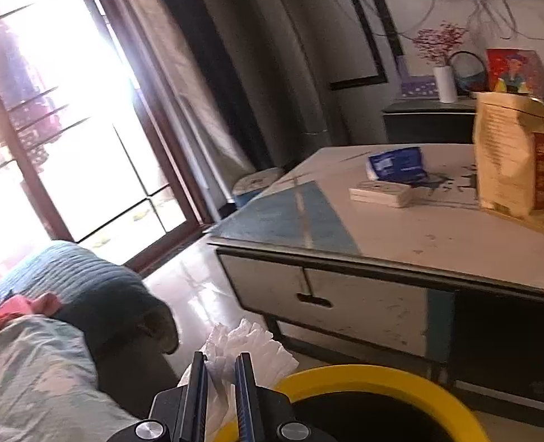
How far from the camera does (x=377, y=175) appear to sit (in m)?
0.87

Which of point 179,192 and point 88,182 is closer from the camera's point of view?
point 88,182

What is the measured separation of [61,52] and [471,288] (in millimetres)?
2123

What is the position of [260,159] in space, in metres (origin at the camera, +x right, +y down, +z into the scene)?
(-0.063, -0.384, 2.124)

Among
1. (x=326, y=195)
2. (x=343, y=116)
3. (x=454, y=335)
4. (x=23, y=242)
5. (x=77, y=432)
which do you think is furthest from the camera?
(x=343, y=116)

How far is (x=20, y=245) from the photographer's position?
4.789ft

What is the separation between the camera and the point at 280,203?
3.270 feet

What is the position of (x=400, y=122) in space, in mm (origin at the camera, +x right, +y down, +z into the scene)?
(680, -528, 1672)

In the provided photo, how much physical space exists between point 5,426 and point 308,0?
250.7 centimetres

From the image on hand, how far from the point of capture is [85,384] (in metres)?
0.35

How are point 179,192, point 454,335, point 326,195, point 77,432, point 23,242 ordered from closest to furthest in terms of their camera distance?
point 77,432 < point 454,335 < point 326,195 < point 23,242 < point 179,192

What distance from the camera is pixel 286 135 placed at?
7.449 ft

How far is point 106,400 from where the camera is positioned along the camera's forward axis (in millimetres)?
325

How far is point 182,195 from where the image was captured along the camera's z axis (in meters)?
2.13

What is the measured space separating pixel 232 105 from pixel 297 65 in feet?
1.64

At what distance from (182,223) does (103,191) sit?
55.6 centimetres

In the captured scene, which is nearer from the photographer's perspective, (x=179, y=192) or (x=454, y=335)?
(x=454, y=335)

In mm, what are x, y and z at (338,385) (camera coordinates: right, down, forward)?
(68, 153, 298)

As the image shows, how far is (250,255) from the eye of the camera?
0.86m

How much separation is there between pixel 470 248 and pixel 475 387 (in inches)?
13.04

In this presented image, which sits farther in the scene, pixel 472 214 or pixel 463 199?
pixel 463 199

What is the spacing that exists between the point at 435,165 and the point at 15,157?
1817 mm

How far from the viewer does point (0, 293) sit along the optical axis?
1.03 meters
